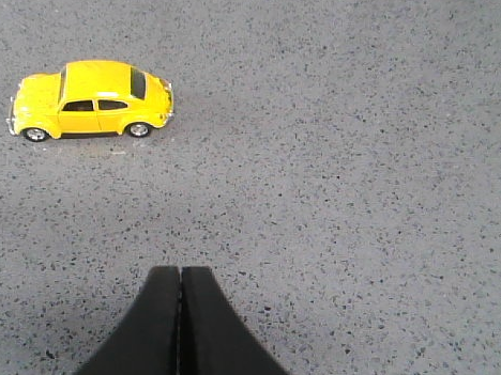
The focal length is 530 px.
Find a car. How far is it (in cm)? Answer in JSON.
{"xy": [93, 96], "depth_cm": 32.7}
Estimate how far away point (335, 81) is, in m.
0.380
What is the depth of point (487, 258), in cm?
30.3
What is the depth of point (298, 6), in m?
0.427
